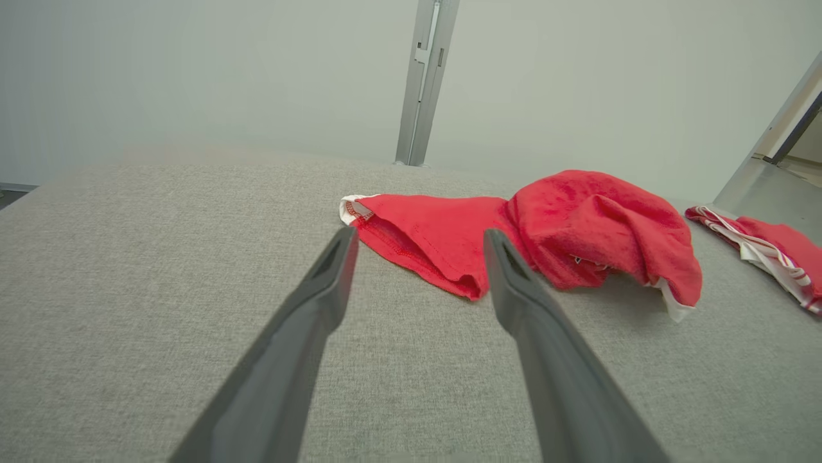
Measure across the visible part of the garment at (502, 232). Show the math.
Physical span ≈ 29.1 cm
Opposite edges: (340, 216), (692, 251)
Apparent span = √((692 - 340)² + (251 - 216)²) = 354 px
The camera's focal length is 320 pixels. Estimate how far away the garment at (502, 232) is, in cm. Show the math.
Distance = focal length · physical span / apparent span = 320 · 29.1 / 354 = 26.3 cm
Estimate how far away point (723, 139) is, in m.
0.827
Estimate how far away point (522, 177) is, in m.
0.834
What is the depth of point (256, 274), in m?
0.234
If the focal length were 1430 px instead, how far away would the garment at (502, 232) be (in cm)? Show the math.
Distance = focal length · physical span / apparent span = 1430 · 29.1 / 354 = 117.6 cm
